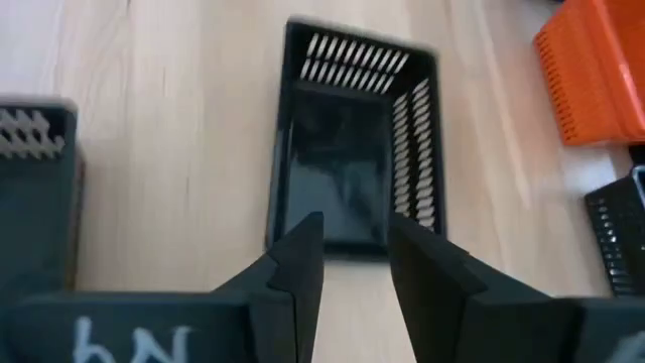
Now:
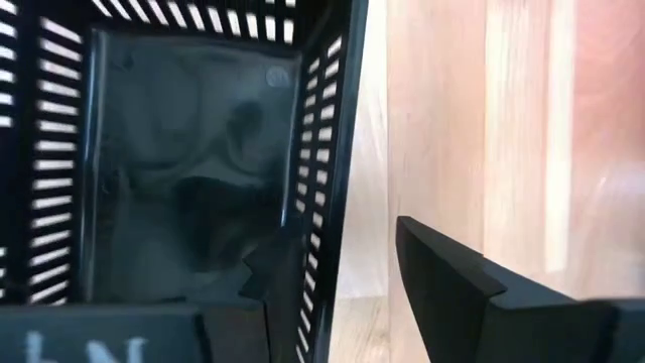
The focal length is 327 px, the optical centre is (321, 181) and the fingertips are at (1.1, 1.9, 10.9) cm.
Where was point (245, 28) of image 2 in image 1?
[365, 86]
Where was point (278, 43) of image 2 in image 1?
[376, 94]
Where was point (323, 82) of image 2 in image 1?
[413, 108]
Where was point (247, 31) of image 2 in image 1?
[365, 87]
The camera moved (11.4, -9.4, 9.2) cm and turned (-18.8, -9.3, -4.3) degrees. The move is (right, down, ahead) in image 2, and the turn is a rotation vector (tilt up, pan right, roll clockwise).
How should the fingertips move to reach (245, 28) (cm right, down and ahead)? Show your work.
Match in image 1: (365, 86)
Lens distortion: small
Corrected for the turn = (365, 86) rotated by (18.8, 9.3, 4.3) degrees = (447, -49)
Parallax in x = 447 - 245 = 202 px
Pixels from centre = 447 - 321 = 126 px
Depth = (focal length * move right - pixels from centre * move ahead) / parallax = (327 * 11.4 - 126 * 9.2) / 202 = (3727.8 - 1159.2) / 202 = 2568.6 / 202 = 12.7 cm
Right of the camera = (x - centre x) * depth / focal length = (245 - 321) * 12.7 / 327 = -3.0 cm
Down from the camera = (y - centre y) * depth / focal length = (28 - 181) * 12.7 / 327 = -5.9 cm
From the fingertips = (right, down, depth) - fingertips = (-3.0, -5.9, 12.7) - (1.1, 1.9, 10.9) = (-4.1, -7.8, 1.8) cm
Would closing now pinch that exact spot? no
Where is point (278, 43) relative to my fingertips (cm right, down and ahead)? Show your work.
Match in image 1: (376, 94)
Lens distortion: small
Corrected for the turn = (376, 94) rotated by (18.8, 9.3, 4.3) degrees = (460, -37)
Parallax in x = 460 - 278 = 182 px
Pixels from centre = 460 - 321 = 139 px
Depth = (focal length * move right - pixels from centre * move ahead) / parallax = (327 * 11.4 - 139 * 9.2) / 182 = (3727.8 - 1278.8) / 182 = 2449 / 182 = 13.5 cm
Right of the camera = (x - centre x) * depth / focal length = (278 - 321) * 13.5 / 327 = -1.8 cm
Down from the camera = (y - centre y) * depth / focal length = (43 - 181) * 13.5 / 327 = -5.7 cm
From the fingertips = (right, down, depth) - fingertips = (-1.8, -5.7, 13.5) - (1.1, 1.9, 10.9) = (-2.9, -7.6, 2.6) cm
Would closing now pinch that exact spot? no
